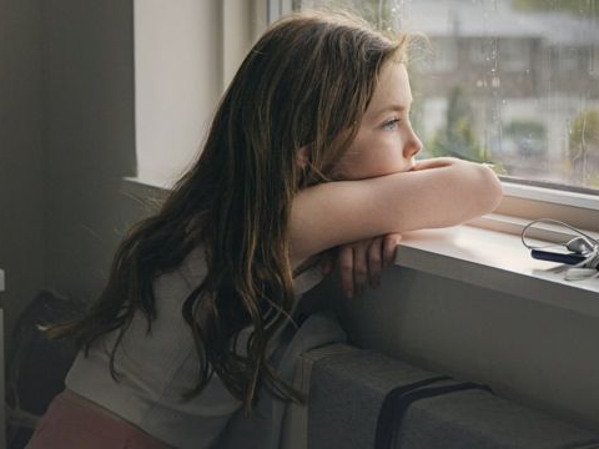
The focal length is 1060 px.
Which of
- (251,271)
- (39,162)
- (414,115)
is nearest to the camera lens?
(251,271)

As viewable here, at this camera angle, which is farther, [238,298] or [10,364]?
[10,364]

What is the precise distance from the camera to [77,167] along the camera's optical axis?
210 cm

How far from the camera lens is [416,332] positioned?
1.22 metres

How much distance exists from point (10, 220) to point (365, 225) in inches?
50.1

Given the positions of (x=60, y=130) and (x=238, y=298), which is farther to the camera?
(x=60, y=130)

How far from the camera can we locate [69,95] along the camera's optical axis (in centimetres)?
211

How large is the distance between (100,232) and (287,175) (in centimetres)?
89

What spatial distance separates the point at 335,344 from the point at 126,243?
0.29 m

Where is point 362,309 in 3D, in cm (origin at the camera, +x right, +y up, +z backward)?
(8, -11, -131)

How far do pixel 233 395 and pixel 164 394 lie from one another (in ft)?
0.30

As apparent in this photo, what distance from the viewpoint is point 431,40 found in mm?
1478

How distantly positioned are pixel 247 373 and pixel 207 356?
0.17 feet

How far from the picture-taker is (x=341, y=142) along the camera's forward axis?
124cm

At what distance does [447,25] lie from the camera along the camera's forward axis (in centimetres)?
144

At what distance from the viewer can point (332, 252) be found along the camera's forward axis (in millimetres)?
1253

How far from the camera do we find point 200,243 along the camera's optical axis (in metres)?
1.26

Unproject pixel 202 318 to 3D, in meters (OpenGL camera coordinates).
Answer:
(-0.11, -0.11, -1.24)

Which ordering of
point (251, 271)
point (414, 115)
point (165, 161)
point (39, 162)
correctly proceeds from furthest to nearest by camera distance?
point (39, 162) > point (165, 161) > point (414, 115) > point (251, 271)

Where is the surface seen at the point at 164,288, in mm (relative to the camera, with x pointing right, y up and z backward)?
(-162, -77, -1268)

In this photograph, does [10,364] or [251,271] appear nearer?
[251,271]

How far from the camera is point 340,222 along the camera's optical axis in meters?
1.19

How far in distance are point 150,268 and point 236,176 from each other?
16 centimetres
